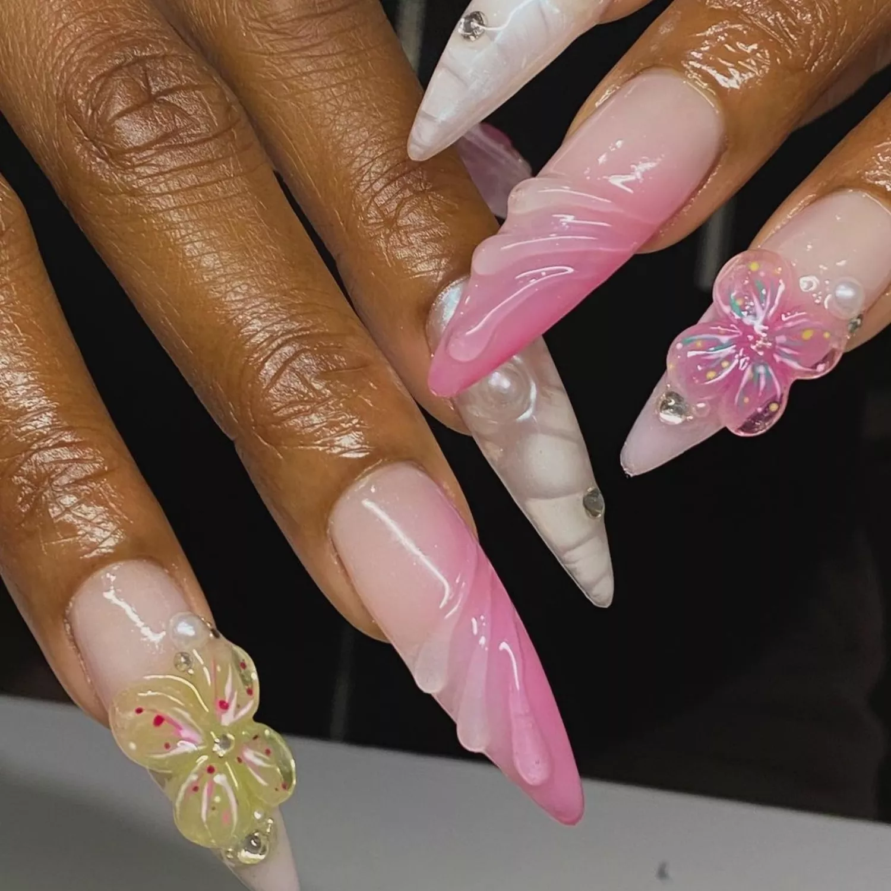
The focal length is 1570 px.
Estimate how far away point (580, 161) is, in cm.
13.3
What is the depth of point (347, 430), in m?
0.139
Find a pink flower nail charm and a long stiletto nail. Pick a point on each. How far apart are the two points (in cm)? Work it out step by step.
Pink flower nail charm: at (752, 347), depth: about 13.3 cm
Long stiletto nail: at (456, 627), depth: about 13.3 cm
Gap in the image plane: about 3.5 cm
Depth gap = 13.3 - 13.3 = 0.0 cm
Straight-line distance = sqrt(gap in the image plane^2 + depth gap^2) = sqrt(3.5^2 + 0.0^2) = 3.5 cm
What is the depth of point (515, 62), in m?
0.134
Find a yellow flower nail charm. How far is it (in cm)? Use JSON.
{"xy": [208, 742], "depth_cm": 13.0}
